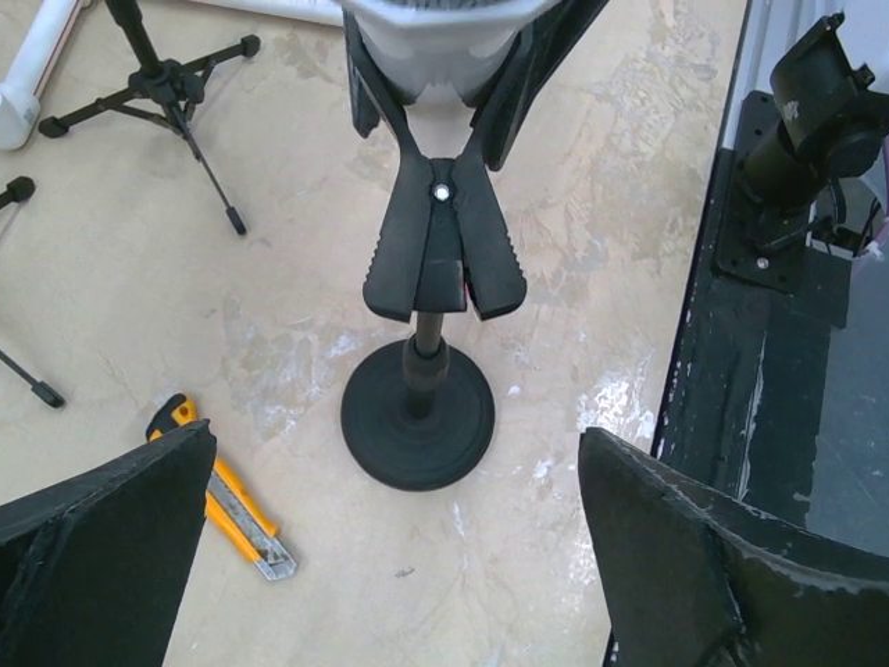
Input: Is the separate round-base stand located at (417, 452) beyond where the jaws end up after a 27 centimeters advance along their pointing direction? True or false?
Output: false
